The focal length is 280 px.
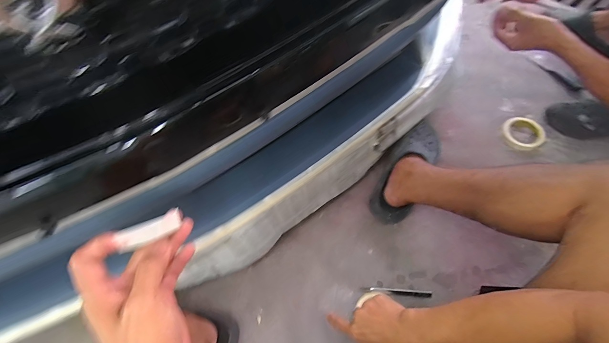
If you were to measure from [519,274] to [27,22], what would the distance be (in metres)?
0.83

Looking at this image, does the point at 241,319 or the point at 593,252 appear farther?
the point at 241,319

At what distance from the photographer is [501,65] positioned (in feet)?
2.86

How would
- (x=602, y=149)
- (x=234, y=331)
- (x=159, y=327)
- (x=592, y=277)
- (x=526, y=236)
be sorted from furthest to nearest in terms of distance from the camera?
(x=602, y=149)
(x=234, y=331)
(x=526, y=236)
(x=592, y=277)
(x=159, y=327)

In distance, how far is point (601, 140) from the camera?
0.73 meters

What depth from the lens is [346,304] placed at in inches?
23.52

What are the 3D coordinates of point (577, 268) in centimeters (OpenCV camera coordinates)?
(34.9, 12.4, 36.0)

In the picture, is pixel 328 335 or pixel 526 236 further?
pixel 328 335

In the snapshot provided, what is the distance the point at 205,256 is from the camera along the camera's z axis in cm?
54.2

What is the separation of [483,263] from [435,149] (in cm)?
28.0

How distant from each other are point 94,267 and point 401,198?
1.831ft

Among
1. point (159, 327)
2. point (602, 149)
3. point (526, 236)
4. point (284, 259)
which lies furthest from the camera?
point (602, 149)

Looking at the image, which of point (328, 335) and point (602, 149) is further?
point (602, 149)

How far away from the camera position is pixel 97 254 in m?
0.24

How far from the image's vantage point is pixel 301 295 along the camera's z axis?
0.61m

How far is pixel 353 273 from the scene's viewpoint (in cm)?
62.4

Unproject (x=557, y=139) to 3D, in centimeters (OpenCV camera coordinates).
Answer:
(69.7, -8.9, 77.5)

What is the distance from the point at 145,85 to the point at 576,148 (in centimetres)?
106.6

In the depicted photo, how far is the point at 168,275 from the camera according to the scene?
0.29 metres

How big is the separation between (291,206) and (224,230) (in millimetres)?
141

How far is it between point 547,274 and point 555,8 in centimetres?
110.3

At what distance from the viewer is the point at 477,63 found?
0.91 m

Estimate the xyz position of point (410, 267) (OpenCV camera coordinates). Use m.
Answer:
(0.238, 0.216, 0.634)
